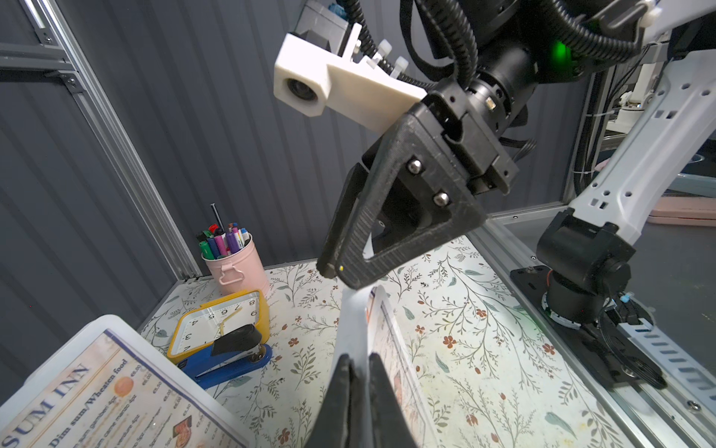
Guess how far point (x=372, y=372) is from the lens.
about 81 mm

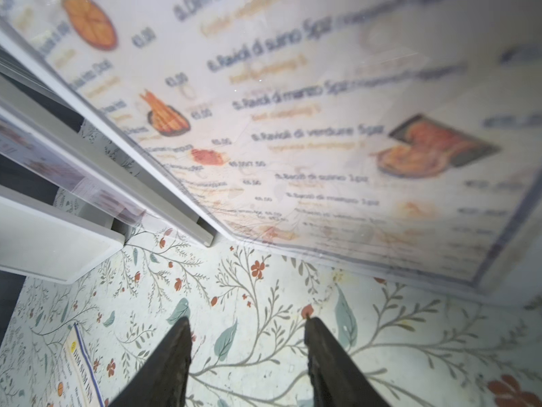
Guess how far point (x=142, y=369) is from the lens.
about 65 mm

